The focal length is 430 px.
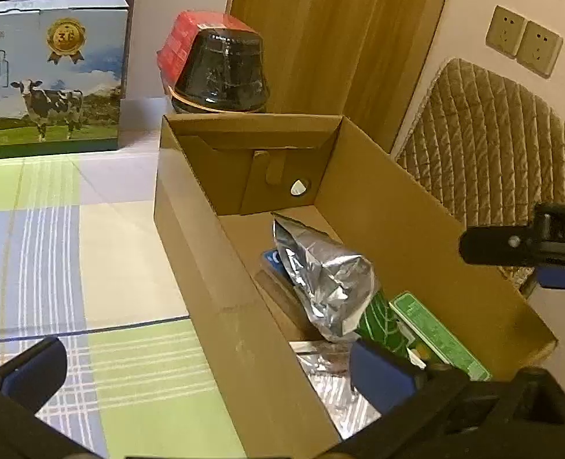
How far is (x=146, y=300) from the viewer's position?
1.258ft

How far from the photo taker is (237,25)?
53.7 centimetres

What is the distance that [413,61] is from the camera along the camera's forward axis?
36.58 inches

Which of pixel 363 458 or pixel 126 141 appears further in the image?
pixel 126 141

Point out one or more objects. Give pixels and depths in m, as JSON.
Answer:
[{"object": "milk carton", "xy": [18, 77], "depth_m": 0.423}, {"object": "blue packet", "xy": [271, 261], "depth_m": 0.417}]

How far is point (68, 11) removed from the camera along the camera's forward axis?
40.3 cm

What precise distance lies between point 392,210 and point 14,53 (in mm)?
460

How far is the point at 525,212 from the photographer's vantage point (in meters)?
0.705

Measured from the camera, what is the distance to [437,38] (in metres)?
0.900

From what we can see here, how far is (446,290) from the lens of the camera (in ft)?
1.266

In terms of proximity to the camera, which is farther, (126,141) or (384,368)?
(126,141)

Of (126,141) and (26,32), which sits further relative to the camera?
(126,141)

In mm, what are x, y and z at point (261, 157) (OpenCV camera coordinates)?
(-22, -78, 469)

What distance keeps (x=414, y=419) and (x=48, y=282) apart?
0.378 meters

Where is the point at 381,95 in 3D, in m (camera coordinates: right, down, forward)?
(0.236, -0.308, 0.957)

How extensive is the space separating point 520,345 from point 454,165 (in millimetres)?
597

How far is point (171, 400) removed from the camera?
0.313 metres

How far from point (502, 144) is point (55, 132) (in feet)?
2.495
